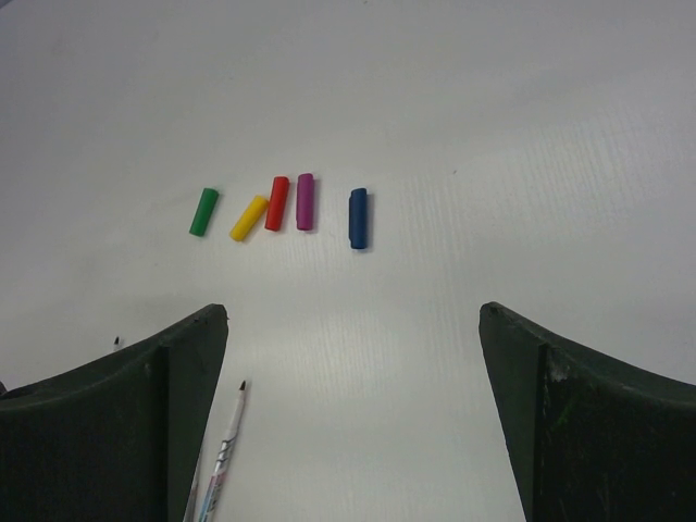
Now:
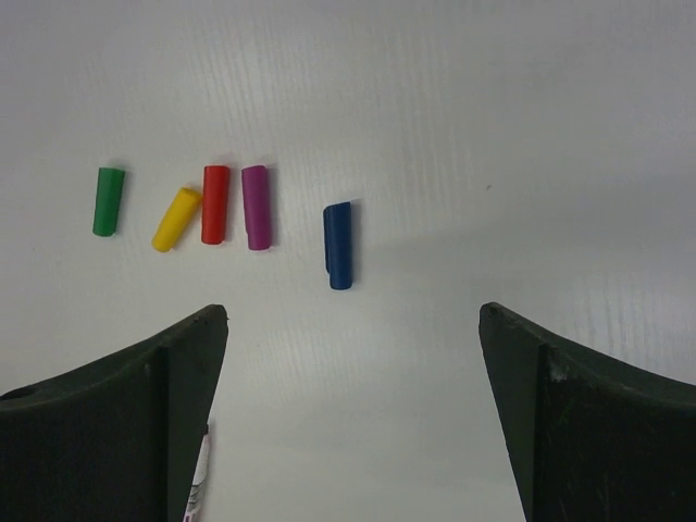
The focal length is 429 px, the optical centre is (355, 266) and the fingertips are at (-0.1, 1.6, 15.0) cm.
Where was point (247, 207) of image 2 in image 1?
[298, 201]
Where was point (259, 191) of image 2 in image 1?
[307, 190]
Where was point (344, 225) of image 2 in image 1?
[362, 204]
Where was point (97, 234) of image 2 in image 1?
[193, 232]
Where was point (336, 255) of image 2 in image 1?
[356, 223]
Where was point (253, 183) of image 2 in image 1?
[304, 184]
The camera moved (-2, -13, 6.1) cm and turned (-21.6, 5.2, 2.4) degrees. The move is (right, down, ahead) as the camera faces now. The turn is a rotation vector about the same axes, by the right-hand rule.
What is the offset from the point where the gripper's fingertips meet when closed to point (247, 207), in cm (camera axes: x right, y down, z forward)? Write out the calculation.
Same point in image 1: (298, 201)
Lens distortion: small
With the camera's turn undone = (298, 201) rotated by (21.6, -5.2, -2.4) degrees = (239, 17)
Parallax in y = 17 - 207 = -190 px
Pixels from centre = 17 - 266 = -249 px
Depth = (focal length * move down - pixels from centre * move ahead) / parallax = (429 * (-13) - (-249) * 6.1) / (-190) = (-5577 - (-1518.9)) / (-190) = -4058.1 / (-190) = 21.4 cm
Right of the camera = (x - centre x) * depth / focal length = (247 - 355) * 21.4 / 429 = -5.4 cm
Down from the camera = (y - centre y) * depth / focal length = (207 - 266) * 21.4 / 429 = -2.9 cm
From the fingertips = (right, down, depth) - fingertips = (-5.4, -2.9, 21.4) - (-0.1, 1.6, 15.0) = (-5.3, -4.5, 6.4) cm
If I closed now, would that point be between the fingertips? no
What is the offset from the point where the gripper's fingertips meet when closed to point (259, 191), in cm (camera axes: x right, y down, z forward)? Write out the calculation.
Same point in image 1: (307, 190)
Lens distortion: small
With the camera's turn undone = (307, 190) rotated by (21.6, -5.2, -2.4) degrees = (248, 2)
Parallax in y = 2 - 191 = -189 px
Pixels from centre = 2 - 266 = -264 px
Depth = (focal length * move down - pixels from centre * move ahead) / parallax = (429 * (-13) - (-264) * 6.1) / (-189) = (-5577 - (-1610.4)) / (-189) = -3966.6 / (-189) = 21.0 cm
Right of the camera = (x - centre x) * depth / focal length = (259 - 355) * 21.0 / 429 = -4.7 cm
Down from the camera = (y - centre y) * depth / focal length = (191 - 266) * 21.0 / 429 = -3.7 cm
From the fingertips = (right, down, depth) - fingertips = (-4.7, -3.7, 21.0) - (-0.1, 1.6, 15.0) = (-4.6, -5.3, 6.0) cm
If I closed now, would that point be between the fingertips? no
